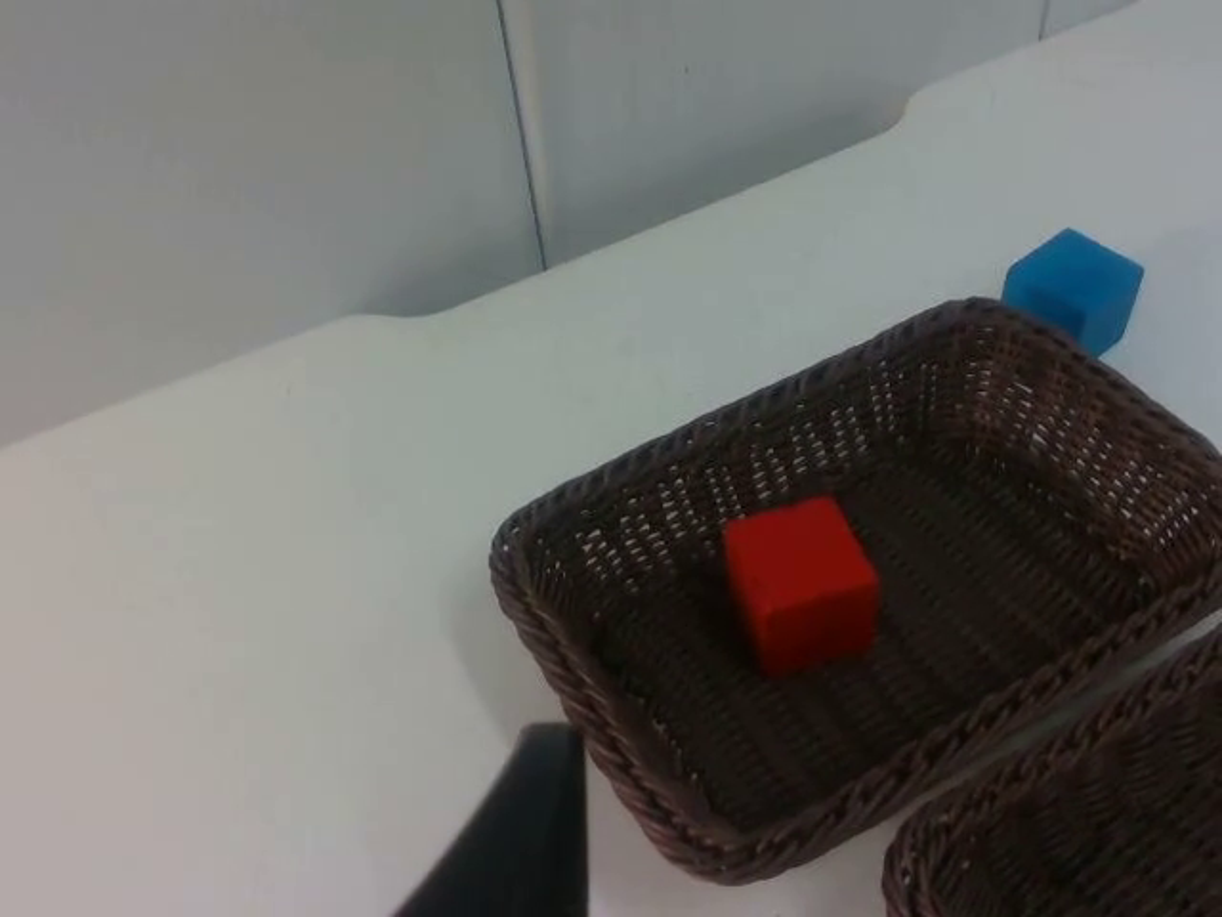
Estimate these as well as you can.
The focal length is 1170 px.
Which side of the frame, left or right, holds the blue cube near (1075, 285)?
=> right
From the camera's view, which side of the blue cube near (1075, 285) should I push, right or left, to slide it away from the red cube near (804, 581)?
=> left
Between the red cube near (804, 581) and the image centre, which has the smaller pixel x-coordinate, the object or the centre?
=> the centre
